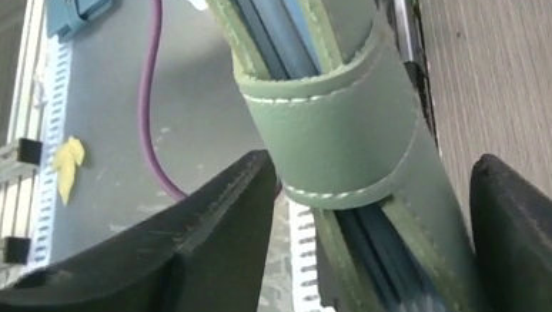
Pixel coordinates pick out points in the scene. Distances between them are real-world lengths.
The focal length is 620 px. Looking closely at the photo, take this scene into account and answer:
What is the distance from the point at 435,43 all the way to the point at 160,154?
311 mm

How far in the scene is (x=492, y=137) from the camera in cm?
40.9

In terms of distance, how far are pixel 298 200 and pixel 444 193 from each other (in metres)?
0.025

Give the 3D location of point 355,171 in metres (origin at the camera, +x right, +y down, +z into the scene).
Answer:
(0.012, 0.002, 0.091)

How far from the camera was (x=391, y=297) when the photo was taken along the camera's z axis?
10.8 centimetres

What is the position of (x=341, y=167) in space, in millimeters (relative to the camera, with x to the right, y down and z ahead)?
(10, 2, 91)

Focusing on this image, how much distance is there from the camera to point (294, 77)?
91 mm

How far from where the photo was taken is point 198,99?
626 millimetres

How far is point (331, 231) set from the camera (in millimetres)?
100

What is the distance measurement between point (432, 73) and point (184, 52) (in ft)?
0.981

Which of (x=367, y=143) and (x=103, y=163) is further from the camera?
(x=103, y=163)

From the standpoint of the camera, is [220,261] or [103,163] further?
[103,163]

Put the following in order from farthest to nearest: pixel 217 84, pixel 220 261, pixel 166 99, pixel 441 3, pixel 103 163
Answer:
pixel 103 163 → pixel 166 99 → pixel 217 84 → pixel 441 3 → pixel 220 261

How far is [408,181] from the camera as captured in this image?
94 mm

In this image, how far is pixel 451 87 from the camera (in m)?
0.439

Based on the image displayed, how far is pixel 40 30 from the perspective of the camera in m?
0.869

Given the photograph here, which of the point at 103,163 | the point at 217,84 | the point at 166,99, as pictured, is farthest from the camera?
the point at 103,163

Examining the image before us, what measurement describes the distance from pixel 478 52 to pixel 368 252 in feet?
1.194

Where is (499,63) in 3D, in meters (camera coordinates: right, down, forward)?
(0.159, -0.065, 0.416)

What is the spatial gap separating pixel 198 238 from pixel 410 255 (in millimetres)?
34

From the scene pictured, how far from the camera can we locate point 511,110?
1.323ft

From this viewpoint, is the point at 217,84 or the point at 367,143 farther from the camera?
the point at 217,84

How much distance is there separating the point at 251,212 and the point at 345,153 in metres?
0.023
